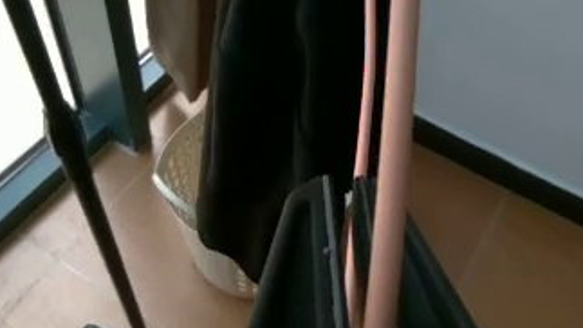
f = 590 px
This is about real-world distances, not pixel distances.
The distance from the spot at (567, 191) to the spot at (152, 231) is 4 ft.
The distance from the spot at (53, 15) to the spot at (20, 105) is 1 ft.
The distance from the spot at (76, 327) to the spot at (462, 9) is 4 ft.
